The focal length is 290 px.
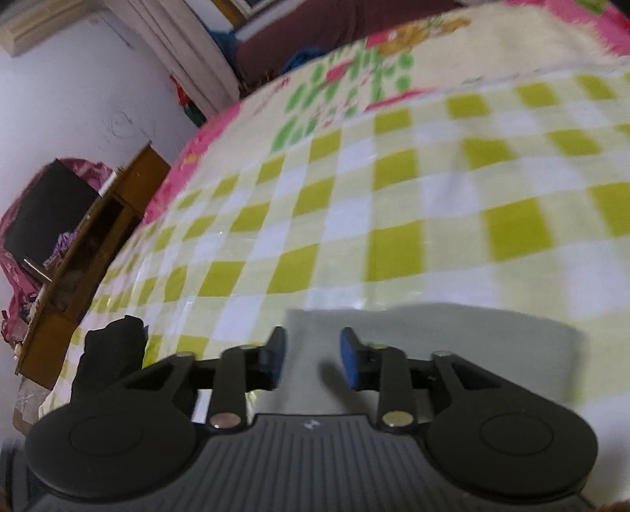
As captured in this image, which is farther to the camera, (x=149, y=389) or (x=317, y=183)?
(x=317, y=183)

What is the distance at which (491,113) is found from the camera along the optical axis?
0.281 metres

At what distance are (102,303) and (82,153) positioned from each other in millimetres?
1397

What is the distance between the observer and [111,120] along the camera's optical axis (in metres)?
1.533

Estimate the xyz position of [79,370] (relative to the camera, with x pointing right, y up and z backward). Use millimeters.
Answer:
(-418, -194, -388)

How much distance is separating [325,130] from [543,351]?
1.462 feet

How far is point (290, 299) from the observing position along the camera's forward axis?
282mm

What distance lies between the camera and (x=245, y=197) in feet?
1.560

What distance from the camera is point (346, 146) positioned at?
389 mm

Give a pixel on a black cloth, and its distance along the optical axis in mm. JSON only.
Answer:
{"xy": [106, 362], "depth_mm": 372}

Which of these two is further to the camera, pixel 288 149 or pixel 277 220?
pixel 288 149

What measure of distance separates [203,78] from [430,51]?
6.446 ft

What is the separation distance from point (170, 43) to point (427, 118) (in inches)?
90.16

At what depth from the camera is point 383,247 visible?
0.255 m

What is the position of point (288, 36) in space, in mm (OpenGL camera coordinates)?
(-135, 1511, -1531)

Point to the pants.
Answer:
(432, 346)

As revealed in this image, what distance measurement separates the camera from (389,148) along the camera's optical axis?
33.2cm

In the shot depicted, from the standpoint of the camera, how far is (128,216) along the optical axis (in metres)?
1.252

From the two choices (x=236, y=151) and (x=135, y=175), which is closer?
(x=236, y=151)
